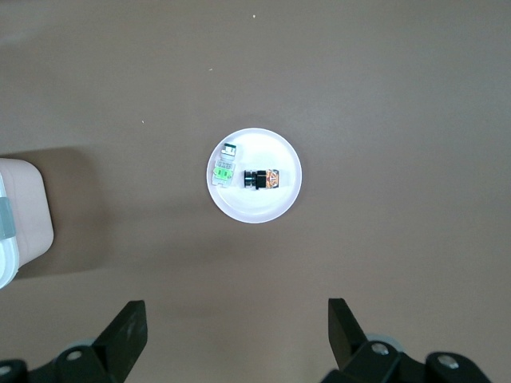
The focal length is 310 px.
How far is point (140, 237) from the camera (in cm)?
63.4
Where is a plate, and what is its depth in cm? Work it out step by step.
Location: (261, 149)
Edge pixels: (206, 175), (301, 175)
Span in the image = 301 - 206 = 95 px
Physical span ≈ 18.5 cm
Depth = focal length × physical span / span in the image = 310 × 18.5 / 95 = 60.4 cm
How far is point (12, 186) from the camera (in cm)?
51.3
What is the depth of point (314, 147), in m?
0.609
